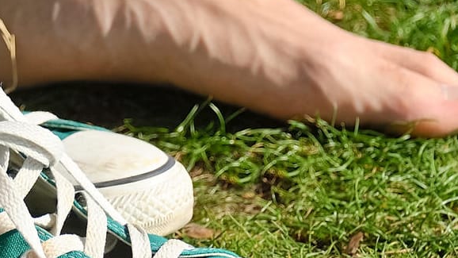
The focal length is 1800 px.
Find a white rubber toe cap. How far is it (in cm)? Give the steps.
Location: (134, 179)
Endpoints: (71, 133), (191, 218)
Size in pixels = √((191 − 71)² + (218 − 133)²) = 147 px
Physical size ≈ 6.9 cm
Depth = focal length × physical size / size in pixels = 1800 × 6.9 / 147 = 84.5 cm
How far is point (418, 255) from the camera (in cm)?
87.2
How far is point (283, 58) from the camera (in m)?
0.946
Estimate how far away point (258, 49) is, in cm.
94.9
